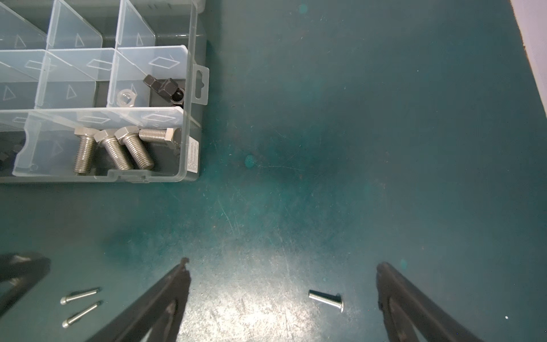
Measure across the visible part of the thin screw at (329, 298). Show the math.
Actual size: about 3.8 cm
Edge pixels: (310, 290), (343, 305)
Apparent size = sqrt((343 - 310)^2 + (305 - 290)^2) = 36 px
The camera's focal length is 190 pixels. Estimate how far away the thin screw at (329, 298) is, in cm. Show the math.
Depth = focal length * actual size / apparent size = 190 * 3.8 / 36 = 20.1 cm
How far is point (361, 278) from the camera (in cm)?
21.9
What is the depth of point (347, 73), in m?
0.262
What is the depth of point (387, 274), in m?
0.086
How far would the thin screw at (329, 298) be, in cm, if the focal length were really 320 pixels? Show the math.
Depth = focal length * actual size / apparent size = 320 * 3.8 / 36 = 33.8 cm
